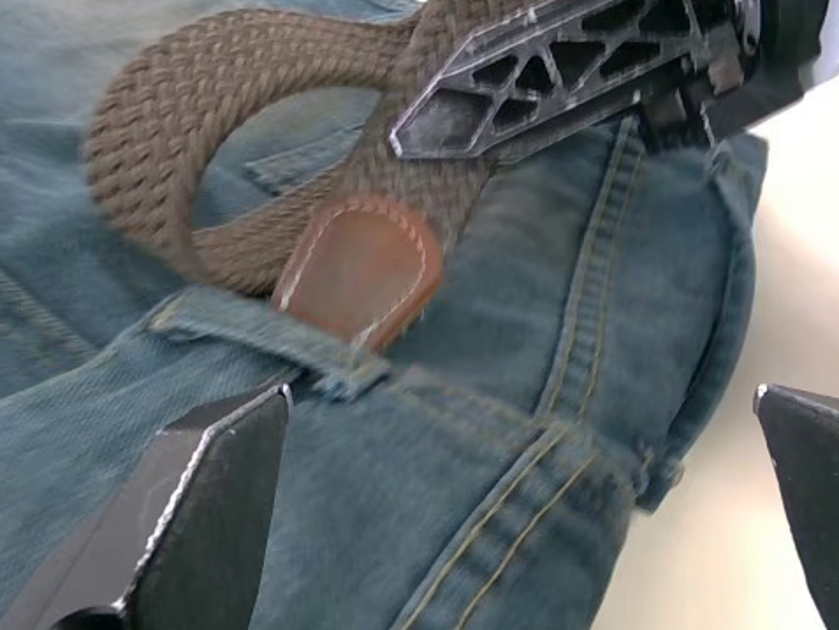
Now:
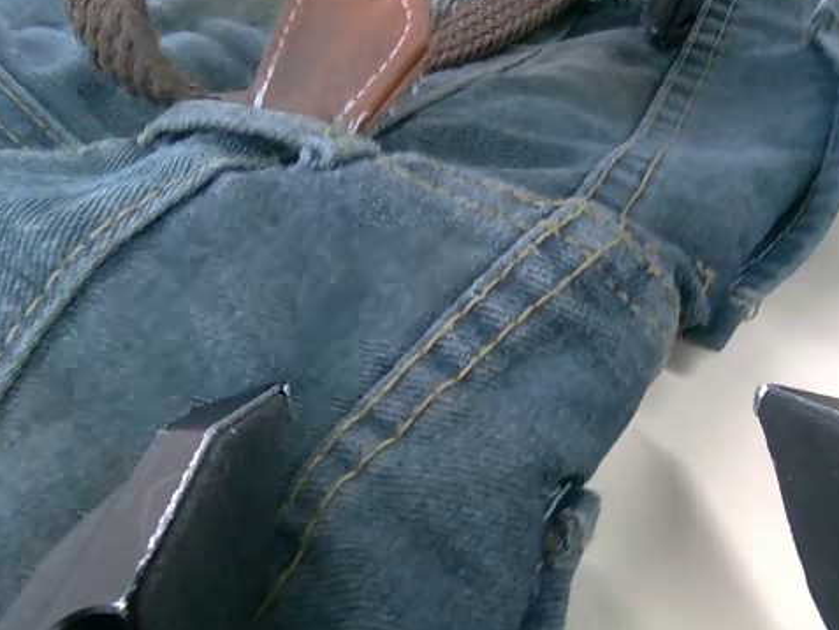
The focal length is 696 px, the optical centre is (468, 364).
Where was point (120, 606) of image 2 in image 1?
on the gripper
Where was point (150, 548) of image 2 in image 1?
on the gripper
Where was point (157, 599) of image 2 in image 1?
on the gripper
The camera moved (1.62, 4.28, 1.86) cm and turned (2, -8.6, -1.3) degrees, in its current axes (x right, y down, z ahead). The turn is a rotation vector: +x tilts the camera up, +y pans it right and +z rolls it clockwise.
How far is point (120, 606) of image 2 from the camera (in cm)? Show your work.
Match in image 1: it moves with the camera, so can't triangulate
Estimated depth ≈ 5.6 cm
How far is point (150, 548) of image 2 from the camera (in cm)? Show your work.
Match in image 1: it moves with the camera, so can't triangulate
Estimated depth ≈ 6.2 cm
